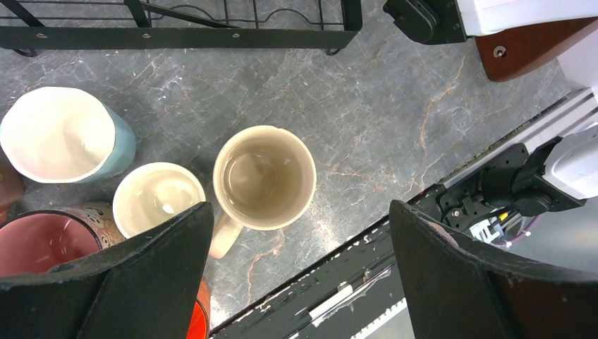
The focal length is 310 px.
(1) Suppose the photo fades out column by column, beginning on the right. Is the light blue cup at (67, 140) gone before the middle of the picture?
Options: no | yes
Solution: no
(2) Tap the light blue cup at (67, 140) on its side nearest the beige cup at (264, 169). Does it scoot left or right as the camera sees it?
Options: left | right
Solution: left
